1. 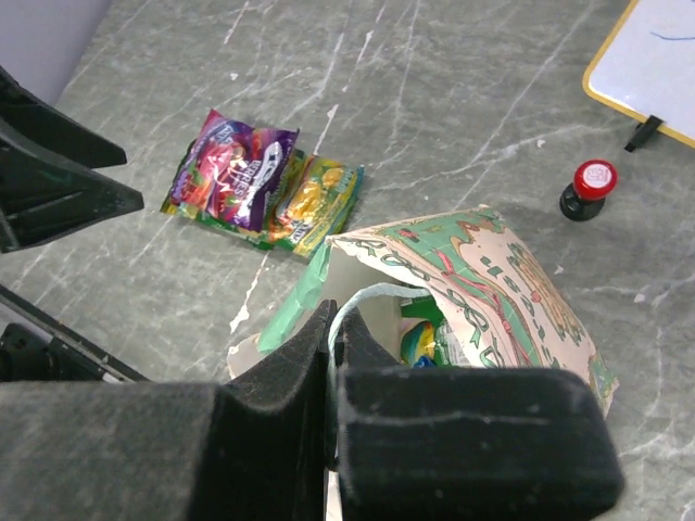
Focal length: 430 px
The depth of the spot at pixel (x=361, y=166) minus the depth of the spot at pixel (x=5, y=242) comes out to 27 cm.
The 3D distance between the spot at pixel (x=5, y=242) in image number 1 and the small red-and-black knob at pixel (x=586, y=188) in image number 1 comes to 44 cm.
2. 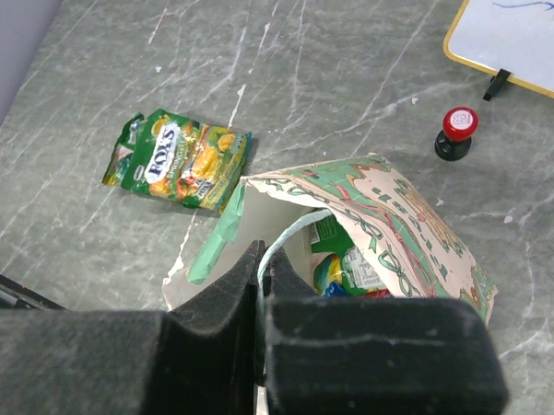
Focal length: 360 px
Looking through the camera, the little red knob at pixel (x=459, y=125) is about 39 cm away.
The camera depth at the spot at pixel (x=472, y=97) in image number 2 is 47 cm.
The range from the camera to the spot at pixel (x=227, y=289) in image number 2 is 10 cm.
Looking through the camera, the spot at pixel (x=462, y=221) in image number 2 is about 44 cm away.
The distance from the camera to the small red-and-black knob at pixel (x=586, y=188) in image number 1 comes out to 39 cm.
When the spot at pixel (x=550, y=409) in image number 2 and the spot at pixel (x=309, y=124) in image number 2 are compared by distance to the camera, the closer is the spot at pixel (x=550, y=409) in image number 2.
